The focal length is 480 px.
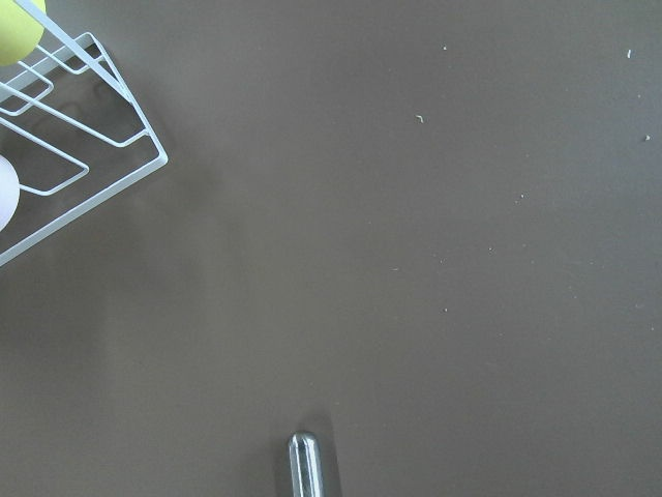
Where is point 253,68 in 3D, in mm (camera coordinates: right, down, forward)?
(-65, -152, 400)

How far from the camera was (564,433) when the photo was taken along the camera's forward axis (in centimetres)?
35.6

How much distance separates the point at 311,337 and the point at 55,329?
0.204 metres

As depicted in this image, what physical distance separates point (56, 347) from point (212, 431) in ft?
0.463

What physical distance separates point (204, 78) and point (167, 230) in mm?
131

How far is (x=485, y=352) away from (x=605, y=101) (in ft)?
0.731

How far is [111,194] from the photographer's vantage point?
38.9 centimetres

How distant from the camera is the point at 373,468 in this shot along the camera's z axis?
35.9cm

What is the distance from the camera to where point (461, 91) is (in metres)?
0.391

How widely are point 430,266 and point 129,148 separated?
0.857 ft

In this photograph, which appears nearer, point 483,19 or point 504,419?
point 504,419

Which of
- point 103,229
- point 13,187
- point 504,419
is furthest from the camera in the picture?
point 103,229

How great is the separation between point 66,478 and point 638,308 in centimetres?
45.6

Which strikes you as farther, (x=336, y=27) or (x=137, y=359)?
(x=336, y=27)

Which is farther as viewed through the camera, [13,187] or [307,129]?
[307,129]

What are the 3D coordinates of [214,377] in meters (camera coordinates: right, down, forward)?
(-0.090, 0.097, 0.371)

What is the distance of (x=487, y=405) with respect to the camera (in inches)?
14.21

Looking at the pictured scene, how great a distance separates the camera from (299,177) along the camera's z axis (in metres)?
0.388

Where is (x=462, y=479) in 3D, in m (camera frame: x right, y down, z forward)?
(0.097, 0.169, 0.355)

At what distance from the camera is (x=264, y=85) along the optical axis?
15.67 inches

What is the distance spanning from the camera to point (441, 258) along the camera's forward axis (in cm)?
37.6

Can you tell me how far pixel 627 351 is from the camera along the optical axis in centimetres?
36.2

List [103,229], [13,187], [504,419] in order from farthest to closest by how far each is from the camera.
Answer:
[103,229] > [504,419] > [13,187]
